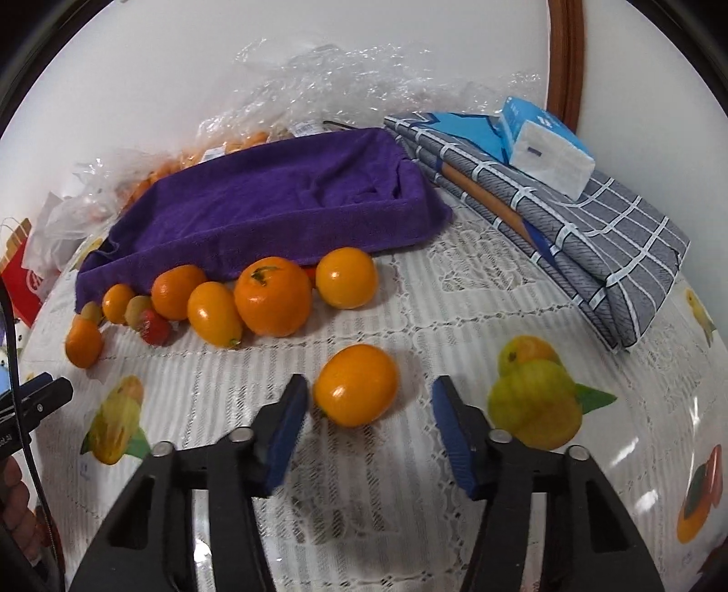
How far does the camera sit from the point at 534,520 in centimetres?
7.6

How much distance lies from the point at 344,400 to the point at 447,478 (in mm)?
53

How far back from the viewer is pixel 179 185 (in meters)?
0.288

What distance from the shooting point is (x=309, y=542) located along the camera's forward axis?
0.265 ft

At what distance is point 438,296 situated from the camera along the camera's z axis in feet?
0.525

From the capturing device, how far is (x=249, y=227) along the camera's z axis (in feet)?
0.525

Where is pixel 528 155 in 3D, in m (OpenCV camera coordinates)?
(0.152, -0.148, 0.206)

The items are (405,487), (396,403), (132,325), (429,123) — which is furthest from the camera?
(429,123)

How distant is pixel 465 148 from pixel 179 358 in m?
0.272

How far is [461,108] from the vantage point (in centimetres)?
35.5

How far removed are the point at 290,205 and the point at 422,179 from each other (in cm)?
11.7

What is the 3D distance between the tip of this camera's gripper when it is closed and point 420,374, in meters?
0.024

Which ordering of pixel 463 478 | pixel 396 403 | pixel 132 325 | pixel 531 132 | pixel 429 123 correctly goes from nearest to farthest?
pixel 463 478
pixel 396 403
pixel 132 325
pixel 531 132
pixel 429 123

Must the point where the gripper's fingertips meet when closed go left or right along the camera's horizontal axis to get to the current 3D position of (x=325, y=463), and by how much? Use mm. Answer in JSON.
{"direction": "left", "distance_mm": 20}

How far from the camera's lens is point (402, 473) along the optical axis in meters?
0.099

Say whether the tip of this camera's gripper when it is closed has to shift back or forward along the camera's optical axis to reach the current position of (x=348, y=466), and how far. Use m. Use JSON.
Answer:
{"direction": "back", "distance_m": 0.026}

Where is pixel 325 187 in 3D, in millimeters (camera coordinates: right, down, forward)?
(-42, -116, 246)

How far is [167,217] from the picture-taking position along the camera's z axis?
0.264m

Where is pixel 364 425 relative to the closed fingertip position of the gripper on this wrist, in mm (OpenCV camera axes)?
(-3, 14, -14)

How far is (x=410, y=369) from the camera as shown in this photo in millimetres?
132

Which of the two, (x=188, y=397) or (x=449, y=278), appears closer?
(x=188, y=397)

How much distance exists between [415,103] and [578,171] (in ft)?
0.893

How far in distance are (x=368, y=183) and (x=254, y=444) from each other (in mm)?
233

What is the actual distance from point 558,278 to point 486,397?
9.9cm

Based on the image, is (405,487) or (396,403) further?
(396,403)

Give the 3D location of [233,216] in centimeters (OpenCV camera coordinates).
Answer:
(-12.9, -8.9, 23.5)

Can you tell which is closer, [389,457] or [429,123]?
[389,457]
